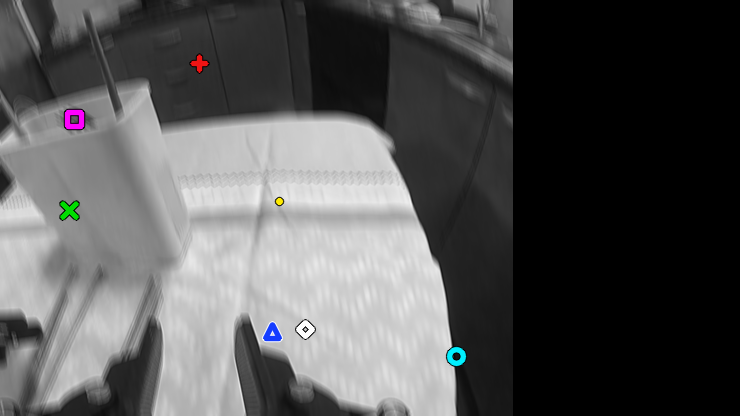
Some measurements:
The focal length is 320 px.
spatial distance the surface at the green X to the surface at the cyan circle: 106.5 centimetres
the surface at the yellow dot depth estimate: 33.4 centimetres
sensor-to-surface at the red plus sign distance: 155.9 centimetres
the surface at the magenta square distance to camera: 23.5 centimetres
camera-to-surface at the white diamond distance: 23.2 centimetres
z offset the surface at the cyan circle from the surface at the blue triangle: 53.8 centimetres
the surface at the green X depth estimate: 24.3 centimetres
